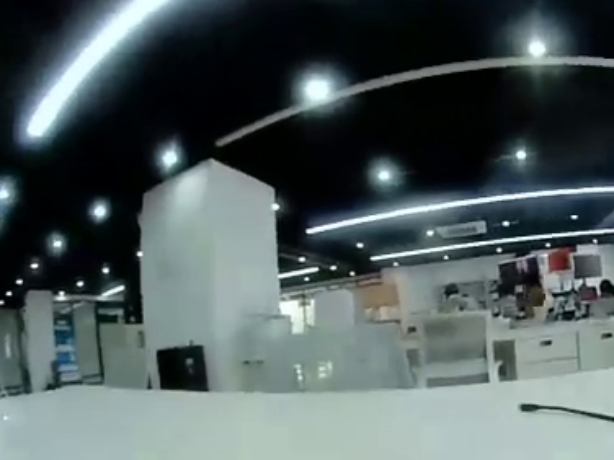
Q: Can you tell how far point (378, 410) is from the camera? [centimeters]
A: approx. 55.5 cm
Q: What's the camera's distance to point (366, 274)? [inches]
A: approx. 213.7 in
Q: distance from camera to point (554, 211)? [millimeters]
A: approx. 4751 mm
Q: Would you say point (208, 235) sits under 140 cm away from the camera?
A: no
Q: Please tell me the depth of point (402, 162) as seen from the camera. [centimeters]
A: approx. 422.8 cm
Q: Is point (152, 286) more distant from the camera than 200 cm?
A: yes
